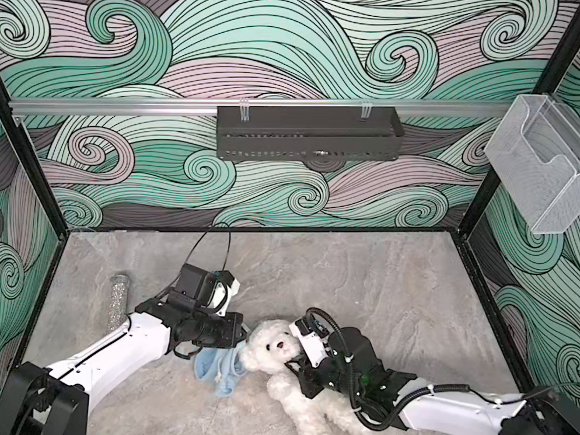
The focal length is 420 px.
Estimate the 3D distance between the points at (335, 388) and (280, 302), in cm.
35.7
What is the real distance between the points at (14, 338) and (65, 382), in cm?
67.5
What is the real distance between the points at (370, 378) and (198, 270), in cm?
33.1
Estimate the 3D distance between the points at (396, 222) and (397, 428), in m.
0.762
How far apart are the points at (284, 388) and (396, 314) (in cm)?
41.1
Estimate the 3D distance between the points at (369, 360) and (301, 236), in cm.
59.4
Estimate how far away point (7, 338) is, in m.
1.005
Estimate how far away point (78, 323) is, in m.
1.035
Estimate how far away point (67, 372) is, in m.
0.480
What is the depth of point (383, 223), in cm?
126.2
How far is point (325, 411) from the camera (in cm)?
83.4
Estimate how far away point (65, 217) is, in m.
1.244
